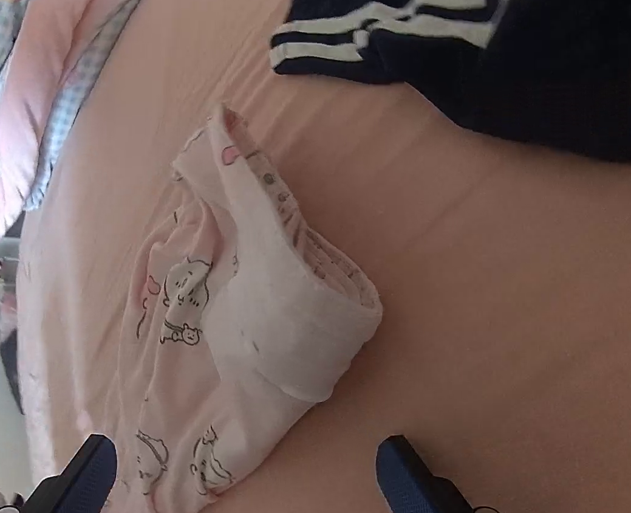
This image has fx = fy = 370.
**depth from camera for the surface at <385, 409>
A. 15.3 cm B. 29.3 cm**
A.

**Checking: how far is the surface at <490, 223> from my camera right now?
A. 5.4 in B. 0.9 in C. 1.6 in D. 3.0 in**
A.

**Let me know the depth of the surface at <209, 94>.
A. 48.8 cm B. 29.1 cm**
B.

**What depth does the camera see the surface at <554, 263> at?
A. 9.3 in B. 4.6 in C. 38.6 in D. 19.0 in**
B.

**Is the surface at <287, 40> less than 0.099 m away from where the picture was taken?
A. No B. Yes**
A.

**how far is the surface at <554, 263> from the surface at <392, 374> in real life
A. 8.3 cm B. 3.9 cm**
A.

